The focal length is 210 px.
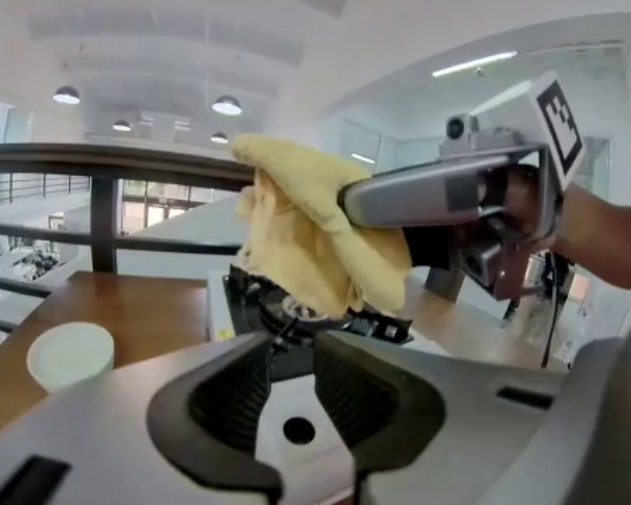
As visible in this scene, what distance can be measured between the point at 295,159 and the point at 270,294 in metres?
0.23

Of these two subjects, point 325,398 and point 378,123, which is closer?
point 325,398

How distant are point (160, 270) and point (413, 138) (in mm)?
4420

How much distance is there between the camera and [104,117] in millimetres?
3368

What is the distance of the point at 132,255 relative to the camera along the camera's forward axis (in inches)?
18.58

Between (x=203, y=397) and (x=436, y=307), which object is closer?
(x=203, y=397)

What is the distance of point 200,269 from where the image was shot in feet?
1.93

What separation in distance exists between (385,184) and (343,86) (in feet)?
9.46

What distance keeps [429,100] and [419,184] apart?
4211mm

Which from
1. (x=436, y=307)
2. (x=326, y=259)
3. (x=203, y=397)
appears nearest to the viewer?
(x=203, y=397)

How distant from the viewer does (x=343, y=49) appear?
2.06 metres

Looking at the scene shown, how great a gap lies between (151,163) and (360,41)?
280.0 centimetres

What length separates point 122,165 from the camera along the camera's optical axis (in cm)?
34.7

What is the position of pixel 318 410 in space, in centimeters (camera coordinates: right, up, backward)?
(0.5, -12.3, -14.8)

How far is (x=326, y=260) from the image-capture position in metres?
0.13

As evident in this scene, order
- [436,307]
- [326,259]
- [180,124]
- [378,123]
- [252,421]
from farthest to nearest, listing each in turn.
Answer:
[180,124]
[378,123]
[436,307]
[326,259]
[252,421]

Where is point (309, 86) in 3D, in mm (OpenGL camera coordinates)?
(-28, 2707, -2884)

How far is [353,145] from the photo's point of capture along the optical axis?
11.564 ft

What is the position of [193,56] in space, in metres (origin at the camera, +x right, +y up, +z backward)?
(-2.338, 3.871, -2.755)

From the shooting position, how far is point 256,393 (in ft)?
0.29

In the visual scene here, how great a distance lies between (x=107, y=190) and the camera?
358 mm

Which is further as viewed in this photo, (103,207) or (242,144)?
(103,207)

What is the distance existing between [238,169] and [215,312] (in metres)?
0.38
